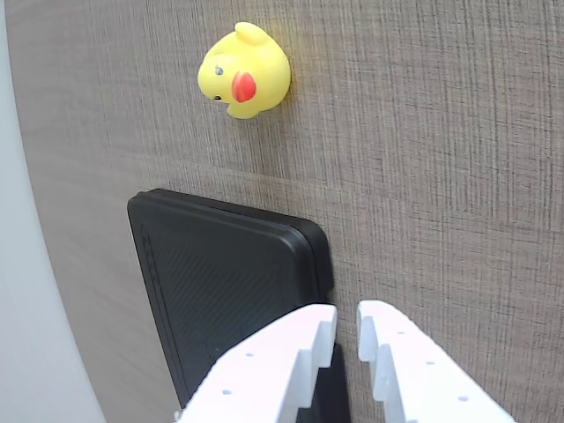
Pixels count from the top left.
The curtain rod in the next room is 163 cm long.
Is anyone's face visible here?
No, no face is visible.
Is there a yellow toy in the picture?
Yes, there is a small yellow toy that looks like a duck or chick.
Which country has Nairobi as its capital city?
Nairobi is the capital of Kenya.
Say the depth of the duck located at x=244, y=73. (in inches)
6 inches
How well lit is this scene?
Fairly evenly, with soft shadows.
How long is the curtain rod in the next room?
163 cm
